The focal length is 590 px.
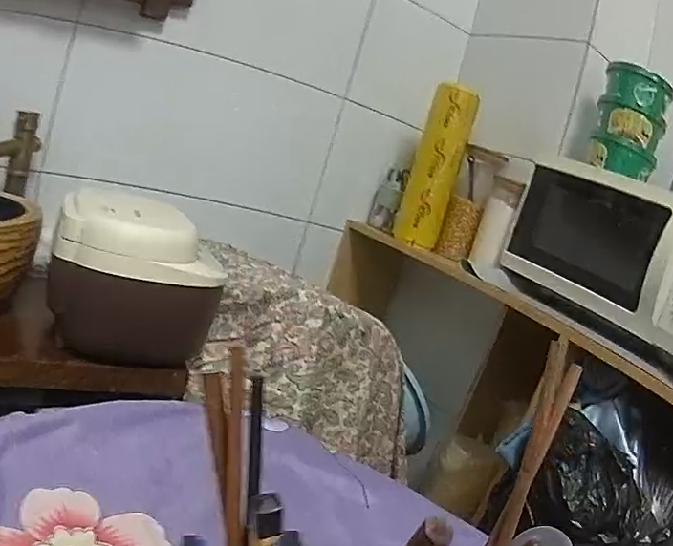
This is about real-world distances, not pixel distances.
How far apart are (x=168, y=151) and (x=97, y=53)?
247 mm

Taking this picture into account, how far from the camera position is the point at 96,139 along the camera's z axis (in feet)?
3.416

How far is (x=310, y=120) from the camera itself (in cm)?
126.5

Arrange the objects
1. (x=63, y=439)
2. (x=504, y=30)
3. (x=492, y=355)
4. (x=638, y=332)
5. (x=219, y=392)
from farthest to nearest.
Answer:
(x=504, y=30), (x=492, y=355), (x=638, y=332), (x=63, y=439), (x=219, y=392)

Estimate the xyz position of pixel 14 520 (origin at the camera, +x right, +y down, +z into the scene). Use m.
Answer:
(-0.236, 0.176, 0.357)

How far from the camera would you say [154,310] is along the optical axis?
2.228ft

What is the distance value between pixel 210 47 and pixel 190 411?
80.5cm

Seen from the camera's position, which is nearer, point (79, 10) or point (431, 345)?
point (79, 10)

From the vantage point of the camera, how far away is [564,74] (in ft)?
3.818

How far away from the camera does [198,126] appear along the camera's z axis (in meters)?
1.142

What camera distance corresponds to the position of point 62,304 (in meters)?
0.667

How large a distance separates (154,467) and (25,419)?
12.5 centimetres

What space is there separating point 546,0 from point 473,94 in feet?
1.137

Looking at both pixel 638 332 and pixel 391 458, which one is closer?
pixel 638 332

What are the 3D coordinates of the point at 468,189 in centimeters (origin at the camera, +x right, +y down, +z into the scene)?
(29.0, -18.9, 126.1)

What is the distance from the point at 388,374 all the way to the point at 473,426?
36.1cm

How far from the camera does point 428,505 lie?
58.0cm

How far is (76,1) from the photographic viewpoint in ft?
3.089

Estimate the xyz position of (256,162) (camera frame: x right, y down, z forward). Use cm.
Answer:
(-16.2, -23.8, 123.1)

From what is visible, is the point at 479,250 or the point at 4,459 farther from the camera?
the point at 479,250

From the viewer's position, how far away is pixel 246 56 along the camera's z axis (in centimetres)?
114.9

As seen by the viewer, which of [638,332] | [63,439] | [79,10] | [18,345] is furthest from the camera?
[79,10]

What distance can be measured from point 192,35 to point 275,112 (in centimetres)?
24.2
